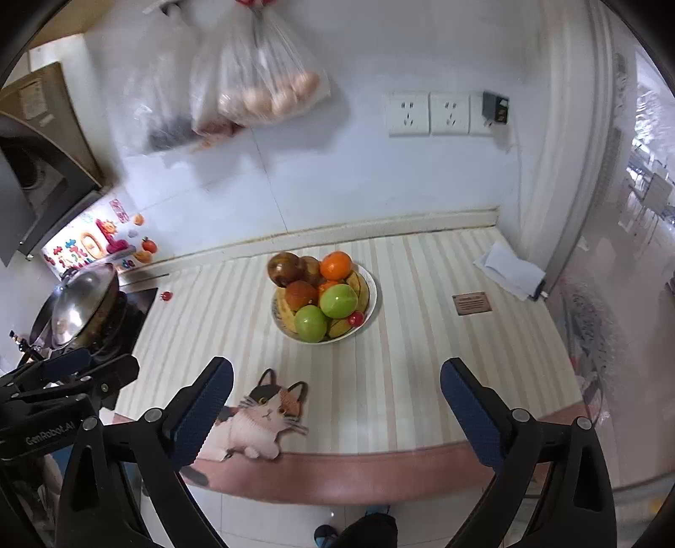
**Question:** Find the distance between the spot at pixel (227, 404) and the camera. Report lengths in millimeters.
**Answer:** 409

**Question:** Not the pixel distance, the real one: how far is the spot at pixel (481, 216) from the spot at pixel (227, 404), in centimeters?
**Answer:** 71.8

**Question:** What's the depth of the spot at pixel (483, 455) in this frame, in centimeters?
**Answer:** 6.8

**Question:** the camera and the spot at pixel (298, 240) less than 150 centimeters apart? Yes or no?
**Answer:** yes

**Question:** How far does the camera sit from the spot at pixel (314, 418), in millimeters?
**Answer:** 374

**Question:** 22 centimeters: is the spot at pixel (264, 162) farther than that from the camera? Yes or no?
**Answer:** yes

